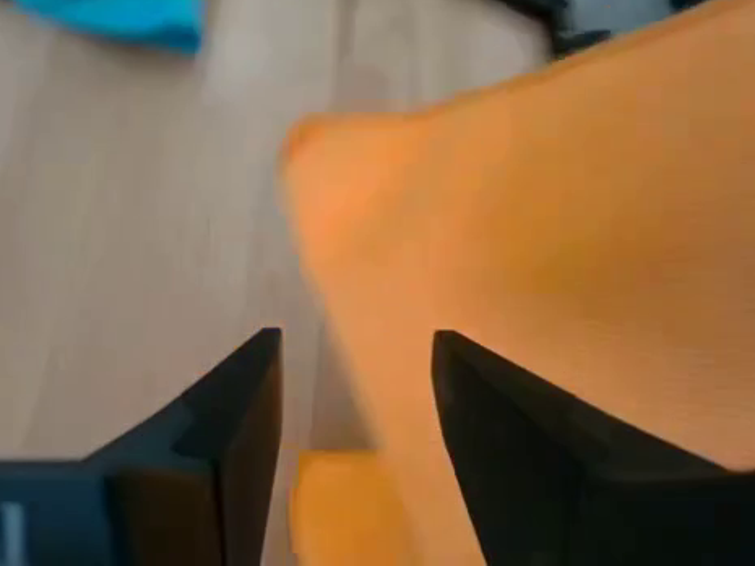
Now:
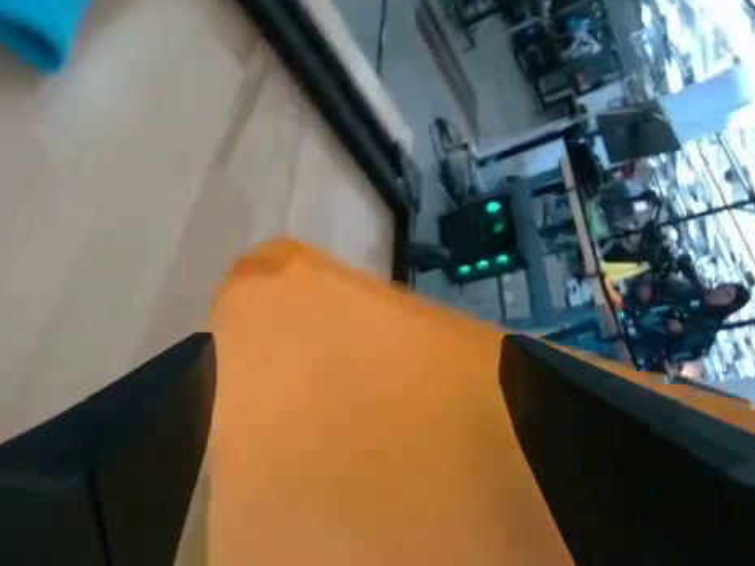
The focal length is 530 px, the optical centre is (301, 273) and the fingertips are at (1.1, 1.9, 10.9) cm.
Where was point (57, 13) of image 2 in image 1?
[180, 6]
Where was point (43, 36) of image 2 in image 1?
[178, 30]
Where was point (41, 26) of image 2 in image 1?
[176, 23]
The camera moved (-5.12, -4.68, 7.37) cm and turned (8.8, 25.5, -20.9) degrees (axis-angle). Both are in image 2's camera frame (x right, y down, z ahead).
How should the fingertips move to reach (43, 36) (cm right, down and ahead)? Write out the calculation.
Same point in image 1: (178, 30)
Lens distortion: small, but the parallax is too slight for a reliable depth
Depth ≈ 23.6 cm
Right of the camera ≈ -11.7 cm
Down from the camera ≈ -10.7 cm
From the fingertips = (right, down, depth) - fingertips = (-11.7, -10.7, 23.6) - (1.1, 1.9, 10.9) = (-12.8, -12.6, 12.7) cm
Between the fingers? no
